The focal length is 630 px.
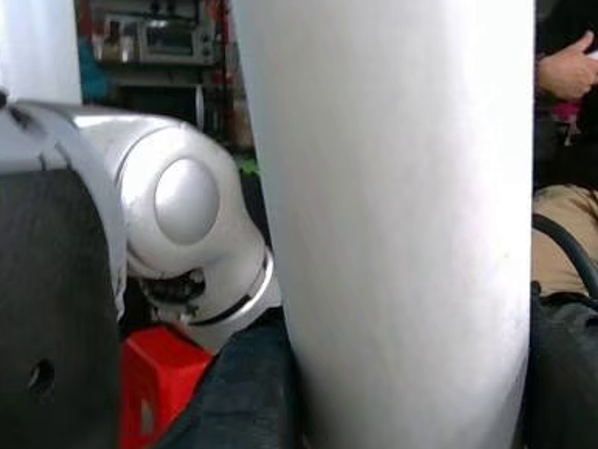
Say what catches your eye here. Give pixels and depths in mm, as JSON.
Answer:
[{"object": "leg", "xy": [392, 272], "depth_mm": 70}]

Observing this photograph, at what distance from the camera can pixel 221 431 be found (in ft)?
0.223

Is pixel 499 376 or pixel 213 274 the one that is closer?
pixel 499 376

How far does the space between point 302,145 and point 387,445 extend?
39 millimetres

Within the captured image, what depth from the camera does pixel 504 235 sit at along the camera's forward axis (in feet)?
0.233

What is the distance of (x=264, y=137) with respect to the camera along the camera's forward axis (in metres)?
0.074

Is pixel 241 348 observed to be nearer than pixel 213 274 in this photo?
Yes

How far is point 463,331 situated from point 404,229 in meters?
0.015

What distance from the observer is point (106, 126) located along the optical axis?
10.28 inches

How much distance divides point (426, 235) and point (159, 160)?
0.216m

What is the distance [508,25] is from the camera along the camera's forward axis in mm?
66

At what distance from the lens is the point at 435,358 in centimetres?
7.2

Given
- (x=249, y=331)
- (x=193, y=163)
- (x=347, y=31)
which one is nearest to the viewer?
(x=347, y=31)

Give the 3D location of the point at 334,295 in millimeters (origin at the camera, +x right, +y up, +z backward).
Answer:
(4, -9, -74)

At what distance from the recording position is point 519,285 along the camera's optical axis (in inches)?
2.96

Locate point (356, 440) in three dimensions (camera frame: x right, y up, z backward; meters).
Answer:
(0.008, -0.028, -0.081)

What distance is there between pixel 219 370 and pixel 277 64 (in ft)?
0.127

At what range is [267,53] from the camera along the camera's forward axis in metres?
0.069
